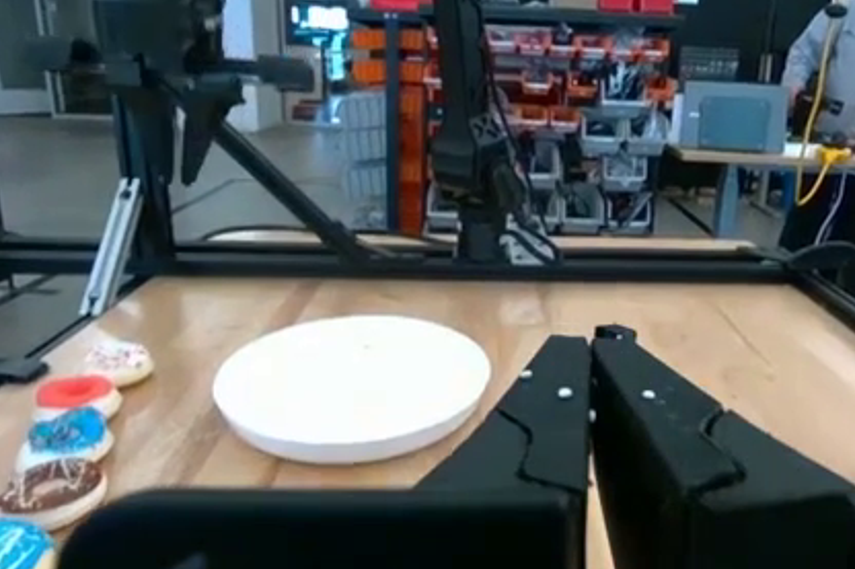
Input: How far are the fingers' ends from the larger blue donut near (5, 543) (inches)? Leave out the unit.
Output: 13.1
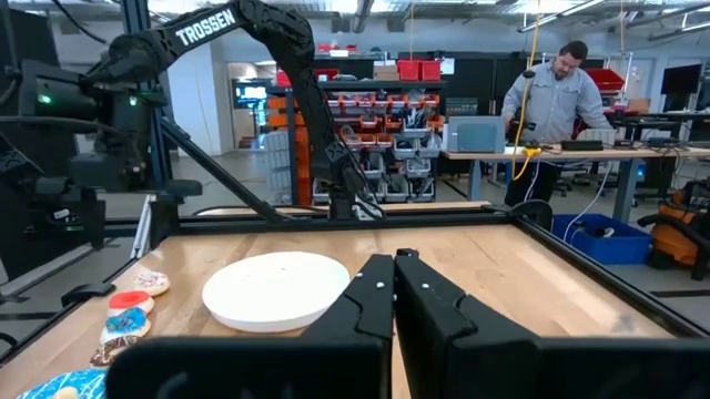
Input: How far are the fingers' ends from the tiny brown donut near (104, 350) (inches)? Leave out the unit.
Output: 15.4
